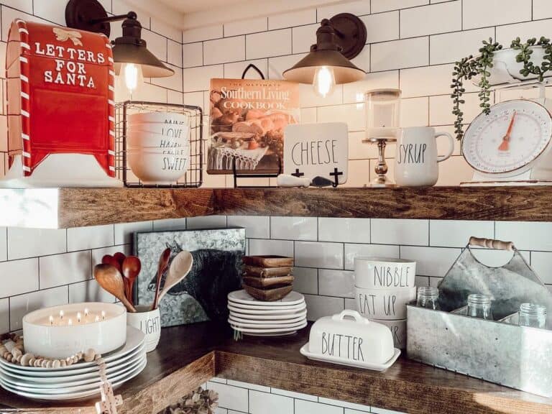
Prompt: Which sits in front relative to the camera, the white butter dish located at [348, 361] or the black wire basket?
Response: the white butter dish

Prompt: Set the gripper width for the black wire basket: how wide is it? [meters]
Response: about 0.22 m

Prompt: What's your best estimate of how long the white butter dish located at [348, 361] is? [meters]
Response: about 0.20 m

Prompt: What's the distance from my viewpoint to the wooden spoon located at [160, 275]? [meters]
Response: about 1.83 m

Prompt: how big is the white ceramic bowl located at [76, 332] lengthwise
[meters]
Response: about 0.21 m

